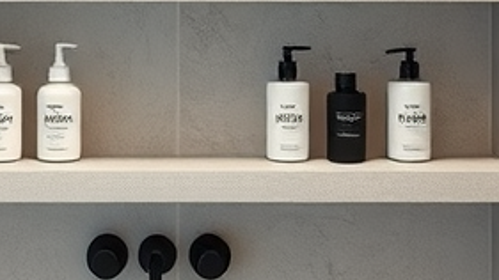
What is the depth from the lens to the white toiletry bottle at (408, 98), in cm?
217.0
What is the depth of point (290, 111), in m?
2.176
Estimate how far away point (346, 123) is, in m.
2.164
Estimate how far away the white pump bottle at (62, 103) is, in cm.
216.4
